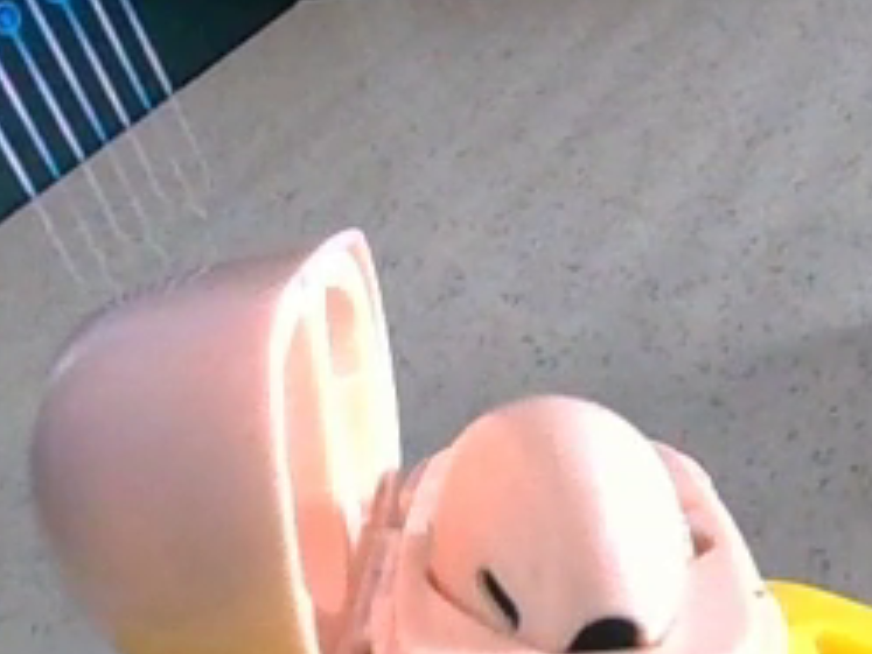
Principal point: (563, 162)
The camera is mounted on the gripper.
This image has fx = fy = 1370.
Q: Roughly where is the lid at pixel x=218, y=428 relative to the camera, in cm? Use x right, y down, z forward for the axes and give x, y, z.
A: (-1.5, 1.2, 5.9)
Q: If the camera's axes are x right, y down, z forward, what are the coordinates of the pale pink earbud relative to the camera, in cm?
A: (0.0, 1.7, 6.3)
